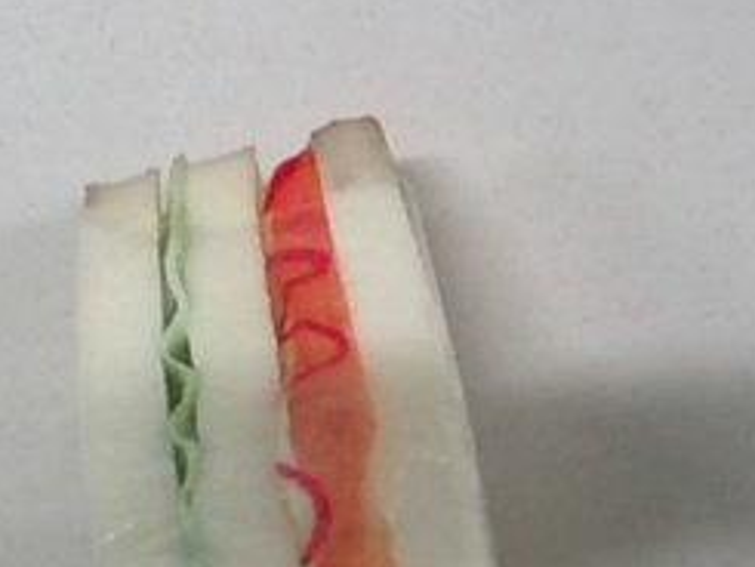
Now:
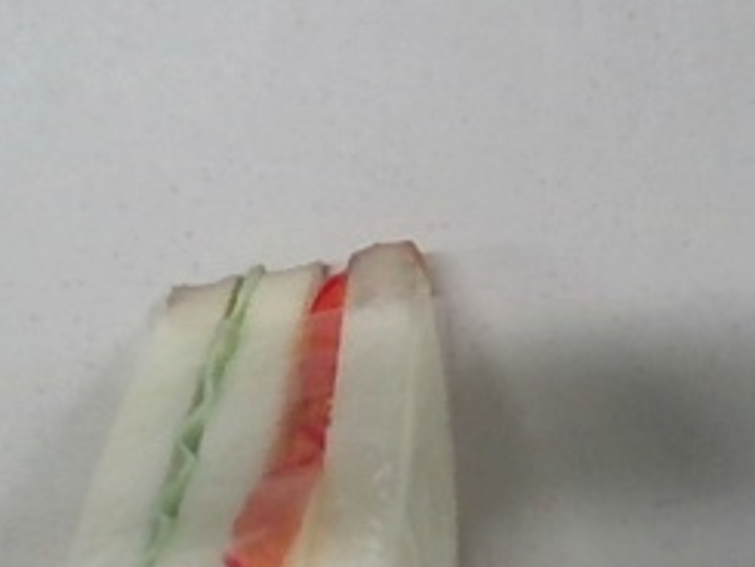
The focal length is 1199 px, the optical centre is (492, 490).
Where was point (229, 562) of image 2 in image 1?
moved
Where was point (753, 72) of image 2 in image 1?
out of view
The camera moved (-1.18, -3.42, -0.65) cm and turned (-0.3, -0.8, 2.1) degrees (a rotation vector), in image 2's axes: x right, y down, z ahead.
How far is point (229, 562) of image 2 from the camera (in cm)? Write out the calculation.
Match in image 1: it moved, so can't triangulate
Depth: about 14.9 cm
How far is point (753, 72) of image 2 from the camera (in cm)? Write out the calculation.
Match in image 1: out of view, so can't triangulate
Depth: about 20.0 cm
